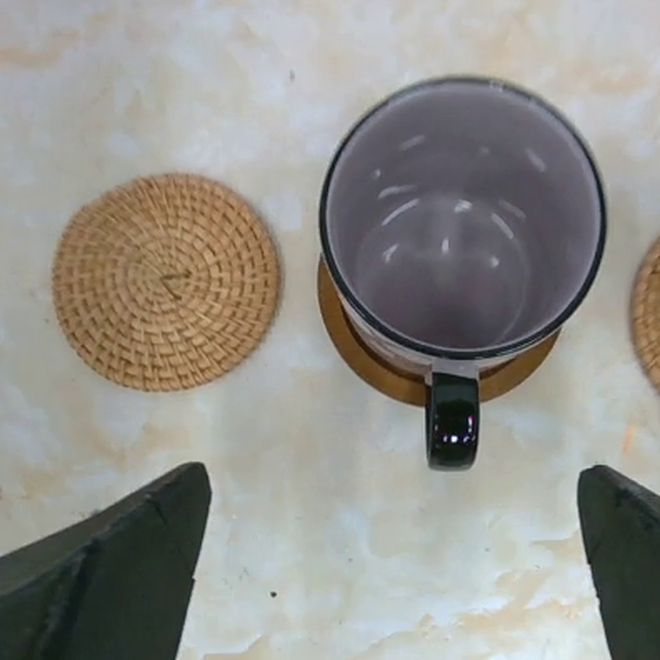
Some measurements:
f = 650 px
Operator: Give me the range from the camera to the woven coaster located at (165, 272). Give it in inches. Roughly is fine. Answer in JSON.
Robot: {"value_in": 11}
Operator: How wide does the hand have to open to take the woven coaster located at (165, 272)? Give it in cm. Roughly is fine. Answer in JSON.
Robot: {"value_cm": 10}
